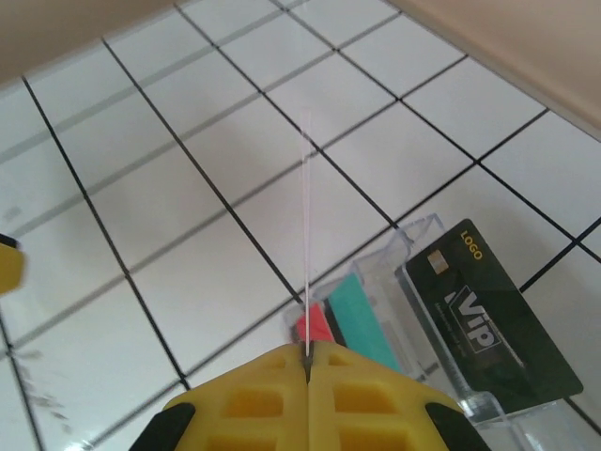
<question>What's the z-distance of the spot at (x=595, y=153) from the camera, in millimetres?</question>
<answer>321 mm</answer>
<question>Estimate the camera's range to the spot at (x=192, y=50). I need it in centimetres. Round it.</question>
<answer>43 cm</answer>
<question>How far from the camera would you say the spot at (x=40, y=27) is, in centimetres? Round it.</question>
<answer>44 cm</answer>
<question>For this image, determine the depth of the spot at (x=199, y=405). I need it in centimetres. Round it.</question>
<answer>6 cm</answer>
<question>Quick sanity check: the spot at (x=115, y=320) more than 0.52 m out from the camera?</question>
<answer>no</answer>
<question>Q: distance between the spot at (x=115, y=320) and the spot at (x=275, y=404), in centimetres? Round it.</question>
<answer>26 cm</answer>
